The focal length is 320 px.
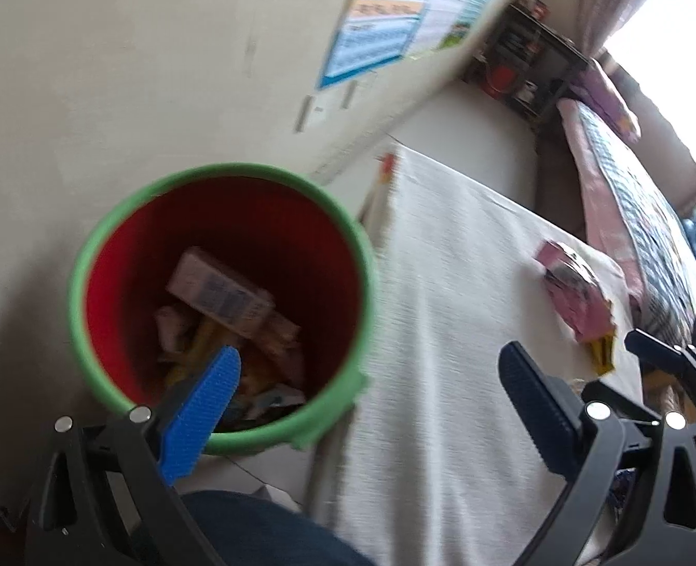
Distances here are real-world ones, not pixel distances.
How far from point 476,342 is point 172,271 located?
0.335 m

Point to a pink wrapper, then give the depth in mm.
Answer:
(574, 287), 342 mm

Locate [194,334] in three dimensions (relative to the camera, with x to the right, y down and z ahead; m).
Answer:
(-0.187, 0.066, 0.356)

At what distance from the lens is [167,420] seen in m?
0.070

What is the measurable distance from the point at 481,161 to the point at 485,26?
2.989 feet

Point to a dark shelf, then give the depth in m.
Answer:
[523,64], 1.652 m

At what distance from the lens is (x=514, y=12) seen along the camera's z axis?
1.380 metres

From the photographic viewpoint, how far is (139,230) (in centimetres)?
25.2

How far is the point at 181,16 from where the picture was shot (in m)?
0.182

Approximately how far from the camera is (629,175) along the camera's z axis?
2.914 ft

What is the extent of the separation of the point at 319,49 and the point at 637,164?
190.0 cm

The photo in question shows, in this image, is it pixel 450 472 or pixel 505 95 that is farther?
pixel 505 95

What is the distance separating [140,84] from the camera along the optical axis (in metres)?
0.208

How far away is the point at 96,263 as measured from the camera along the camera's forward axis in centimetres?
20.0

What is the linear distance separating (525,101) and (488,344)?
237.3cm

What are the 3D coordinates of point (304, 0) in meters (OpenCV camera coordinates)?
(-0.065, -0.358, 0.287)

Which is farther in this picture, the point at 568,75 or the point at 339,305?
the point at 568,75

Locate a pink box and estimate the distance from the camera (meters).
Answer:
[217, 289], 0.323 meters

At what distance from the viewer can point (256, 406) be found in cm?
34.9

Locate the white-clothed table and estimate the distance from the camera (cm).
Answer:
[450,319], 30.1 cm

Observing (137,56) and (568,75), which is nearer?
(137,56)
